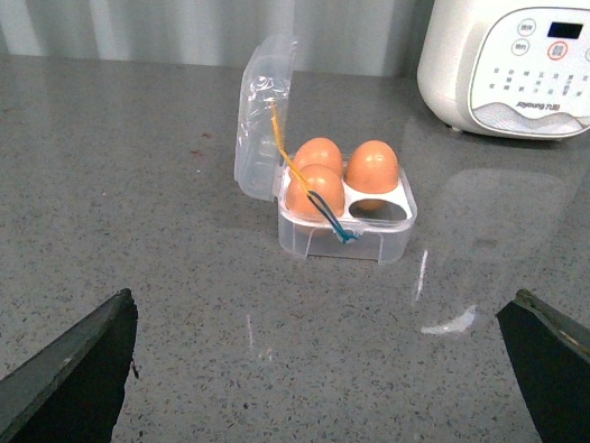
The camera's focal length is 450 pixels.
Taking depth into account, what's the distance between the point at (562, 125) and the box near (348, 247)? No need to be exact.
My estimate is 33 cm.
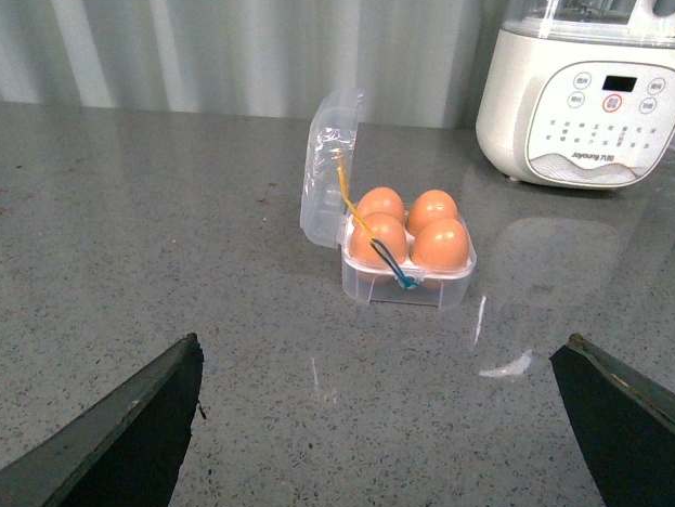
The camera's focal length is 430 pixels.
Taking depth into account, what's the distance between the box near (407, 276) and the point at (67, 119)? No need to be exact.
My estimate is 66 cm.
